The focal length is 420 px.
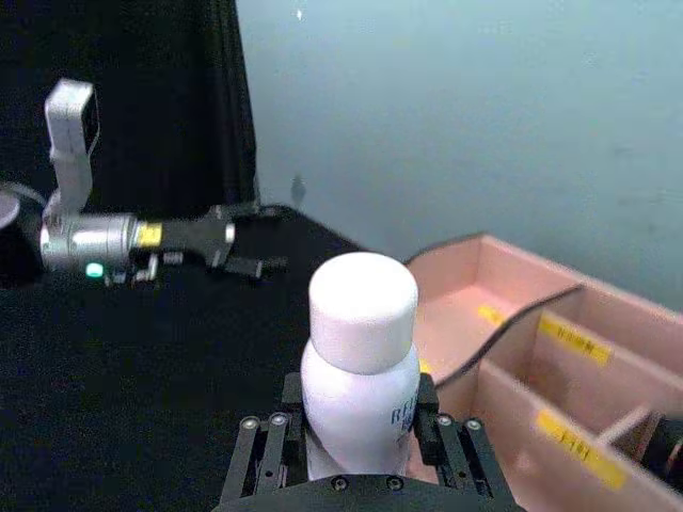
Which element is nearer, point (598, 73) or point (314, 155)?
point (598, 73)

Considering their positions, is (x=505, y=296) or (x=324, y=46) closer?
(x=505, y=296)

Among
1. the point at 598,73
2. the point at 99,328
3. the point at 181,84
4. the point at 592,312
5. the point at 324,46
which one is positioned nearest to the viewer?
the point at 592,312

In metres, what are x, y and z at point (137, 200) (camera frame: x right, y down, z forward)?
(-0.446, -0.124, 0.923)

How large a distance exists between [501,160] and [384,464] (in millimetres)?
401

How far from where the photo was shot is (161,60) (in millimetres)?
873

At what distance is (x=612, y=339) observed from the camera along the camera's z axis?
1.039 ft

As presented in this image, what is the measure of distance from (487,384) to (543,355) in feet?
0.195

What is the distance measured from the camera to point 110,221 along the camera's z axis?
1.327 ft

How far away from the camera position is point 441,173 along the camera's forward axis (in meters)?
0.545

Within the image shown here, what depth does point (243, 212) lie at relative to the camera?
0.465 m

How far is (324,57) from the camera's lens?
0.694 m

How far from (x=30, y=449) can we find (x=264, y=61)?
78.7 cm

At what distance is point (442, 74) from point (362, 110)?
0.172 m

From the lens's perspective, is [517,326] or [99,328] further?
[99,328]

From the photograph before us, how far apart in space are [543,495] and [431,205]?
0.384 metres

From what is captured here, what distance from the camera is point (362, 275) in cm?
12.4

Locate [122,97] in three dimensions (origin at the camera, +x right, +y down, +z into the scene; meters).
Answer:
(-0.441, -0.323, 0.849)

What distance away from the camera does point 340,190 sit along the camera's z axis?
0.760 meters

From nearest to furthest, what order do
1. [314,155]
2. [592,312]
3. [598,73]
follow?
[592,312], [598,73], [314,155]

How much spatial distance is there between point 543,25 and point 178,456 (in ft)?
1.635

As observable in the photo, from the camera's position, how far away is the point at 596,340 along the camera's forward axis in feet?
0.898

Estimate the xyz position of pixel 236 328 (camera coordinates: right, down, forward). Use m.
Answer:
(-0.125, 0.087, 0.511)
